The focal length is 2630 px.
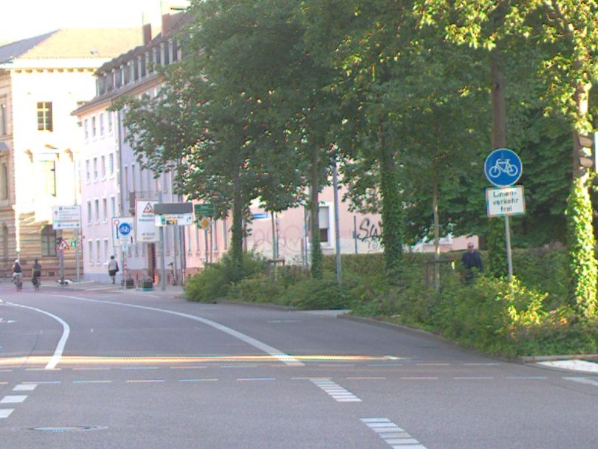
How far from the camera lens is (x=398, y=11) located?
43833mm

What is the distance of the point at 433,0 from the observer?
127 feet

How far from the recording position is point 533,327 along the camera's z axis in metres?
39.3

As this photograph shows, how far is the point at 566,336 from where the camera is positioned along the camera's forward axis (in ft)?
122

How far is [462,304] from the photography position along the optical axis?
162ft

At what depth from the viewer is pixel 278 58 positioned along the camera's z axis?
195ft
